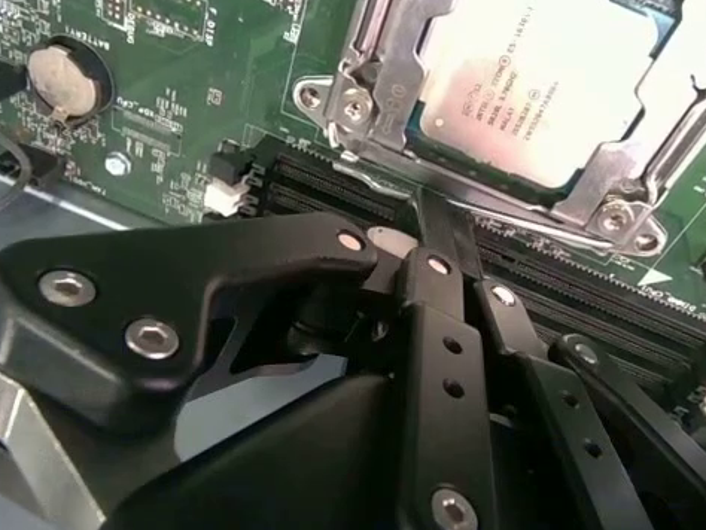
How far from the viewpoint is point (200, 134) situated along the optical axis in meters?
0.171

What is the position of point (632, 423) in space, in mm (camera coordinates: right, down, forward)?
(50, 29, 103)

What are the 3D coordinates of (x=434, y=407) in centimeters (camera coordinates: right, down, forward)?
(1.1, 1.9, 8.0)

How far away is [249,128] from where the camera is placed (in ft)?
0.541

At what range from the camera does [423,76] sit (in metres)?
0.133

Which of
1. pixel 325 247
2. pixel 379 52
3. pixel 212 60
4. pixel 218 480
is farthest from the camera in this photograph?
pixel 212 60

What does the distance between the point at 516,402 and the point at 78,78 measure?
0.464 feet

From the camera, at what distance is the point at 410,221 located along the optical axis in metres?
0.153

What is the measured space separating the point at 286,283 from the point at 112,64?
102 millimetres

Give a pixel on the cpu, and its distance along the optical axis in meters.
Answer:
[544, 81], 0.125 meters

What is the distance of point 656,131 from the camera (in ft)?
0.416

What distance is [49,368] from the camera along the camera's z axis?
0.071 metres

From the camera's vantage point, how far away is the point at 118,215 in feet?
0.644

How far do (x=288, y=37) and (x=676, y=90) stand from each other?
3.56 inches

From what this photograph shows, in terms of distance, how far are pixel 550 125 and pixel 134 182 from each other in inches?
5.03

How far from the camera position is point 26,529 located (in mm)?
128

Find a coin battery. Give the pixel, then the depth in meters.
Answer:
(69,79), 0.164 meters

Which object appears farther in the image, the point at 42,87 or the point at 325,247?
the point at 42,87

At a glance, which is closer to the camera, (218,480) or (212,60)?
(218,480)
